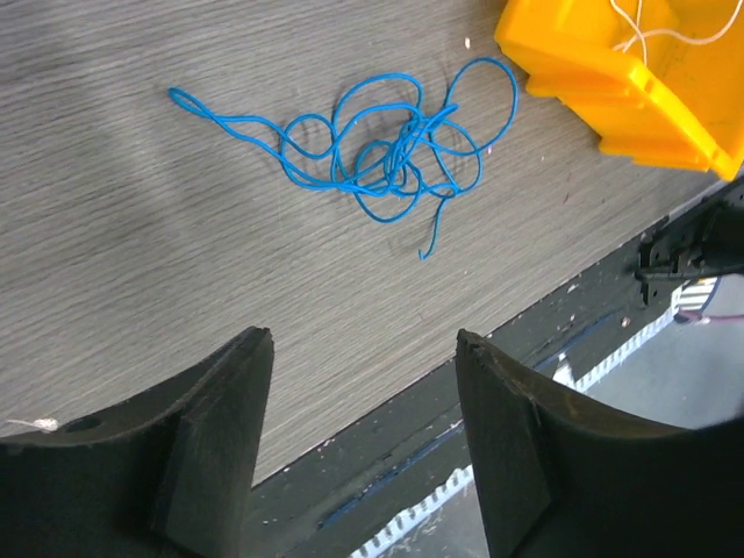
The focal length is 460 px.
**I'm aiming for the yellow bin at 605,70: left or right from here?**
Right.

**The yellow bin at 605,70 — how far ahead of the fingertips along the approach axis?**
Around 12.6 centimetres.

